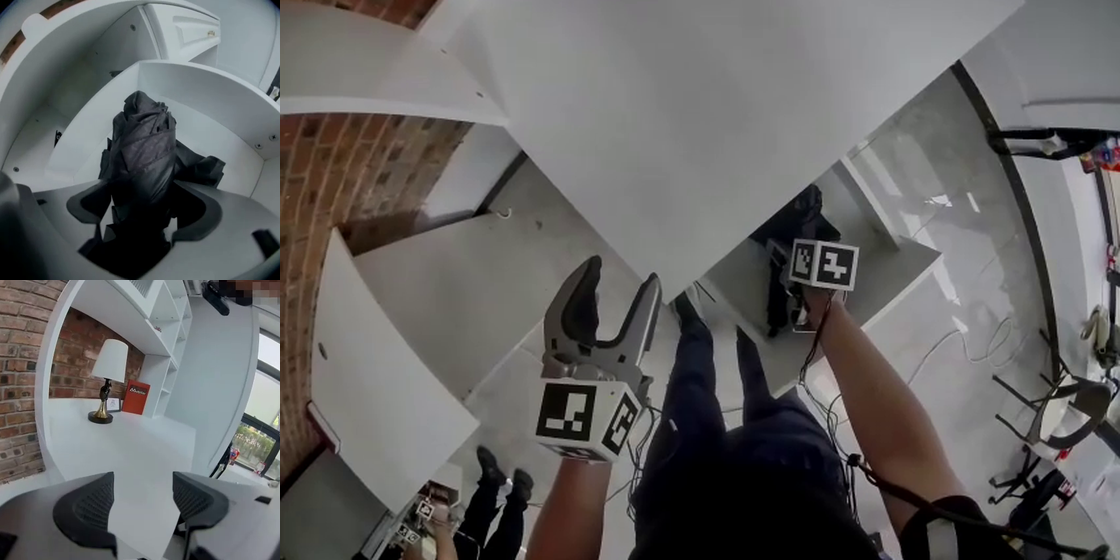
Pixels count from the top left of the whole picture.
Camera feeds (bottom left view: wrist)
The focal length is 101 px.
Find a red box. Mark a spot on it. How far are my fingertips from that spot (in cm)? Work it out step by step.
Where the fingertips would meet: pixel (151, 469), depth ≈ 11.0 cm
Red box: pixel (137, 397), depth ≈ 78.4 cm
Ahead = object depth - fingertip depth = 78.4 - 11.0 = 67.4 cm
Right of the fingertips ≈ -6.3 cm
Down from the fingertips ≈ -24.8 cm
Total distance = sqrt(ahead^2 + right^2 + down^2) = sqrt(67.4^2 + (-6.3)^2 + (-24.8)^2) = 72.1 cm
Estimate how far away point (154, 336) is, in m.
0.455
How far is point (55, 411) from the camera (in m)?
0.386
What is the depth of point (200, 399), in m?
1.127
